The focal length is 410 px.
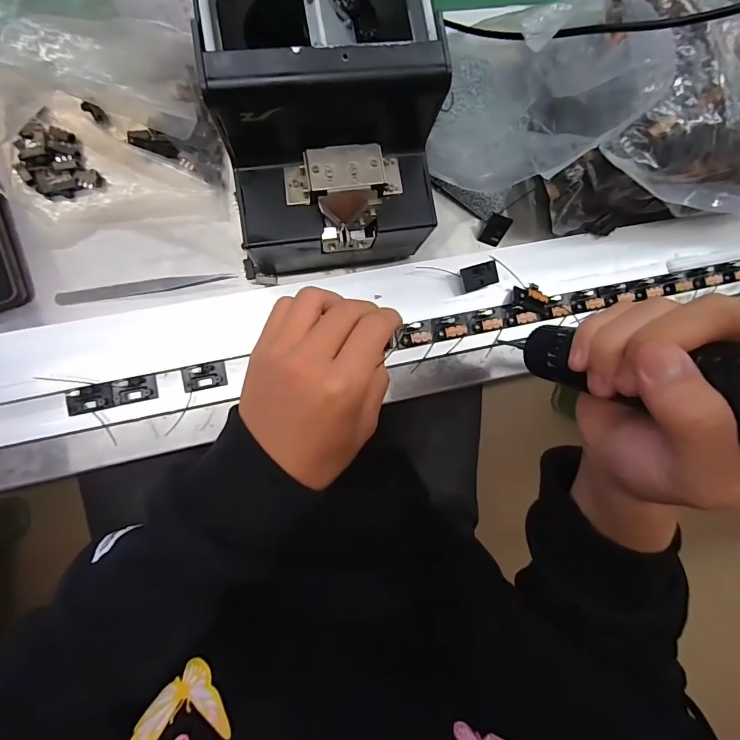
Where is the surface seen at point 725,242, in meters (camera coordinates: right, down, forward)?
(0.315, -0.115, 0.343)

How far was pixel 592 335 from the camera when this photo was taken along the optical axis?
0.636 ft

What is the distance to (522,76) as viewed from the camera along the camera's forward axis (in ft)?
1.105

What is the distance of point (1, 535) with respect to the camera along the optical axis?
0.980 metres

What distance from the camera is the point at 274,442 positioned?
0.238 m

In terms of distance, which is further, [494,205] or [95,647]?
[494,205]

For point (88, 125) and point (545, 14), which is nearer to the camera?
point (545, 14)

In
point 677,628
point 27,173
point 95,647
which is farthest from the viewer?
point 27,173

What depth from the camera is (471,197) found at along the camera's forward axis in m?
0.338

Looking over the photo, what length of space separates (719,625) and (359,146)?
2.342 m

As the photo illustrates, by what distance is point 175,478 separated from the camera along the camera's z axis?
0.859 feet

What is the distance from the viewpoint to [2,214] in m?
0.304

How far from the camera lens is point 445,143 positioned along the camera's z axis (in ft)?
1.082

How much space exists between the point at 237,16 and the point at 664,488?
13.48 inches

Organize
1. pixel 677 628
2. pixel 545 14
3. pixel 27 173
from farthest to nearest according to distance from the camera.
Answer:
1. pixel 27 173
2. pixel 677 628
3. pixel 545 14

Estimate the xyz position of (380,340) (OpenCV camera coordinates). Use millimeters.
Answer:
(7, -19, 237)

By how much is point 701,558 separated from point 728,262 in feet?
6.539

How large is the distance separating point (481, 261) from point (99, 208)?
301 mm

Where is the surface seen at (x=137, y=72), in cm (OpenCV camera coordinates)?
(-14.1, -18.3, 23.8)

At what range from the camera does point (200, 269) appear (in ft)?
1.073

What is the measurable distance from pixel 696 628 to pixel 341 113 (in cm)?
238.2

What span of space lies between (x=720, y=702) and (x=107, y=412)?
236.5cm

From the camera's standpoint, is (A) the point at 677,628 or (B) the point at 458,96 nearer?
(A) the point at 677,628
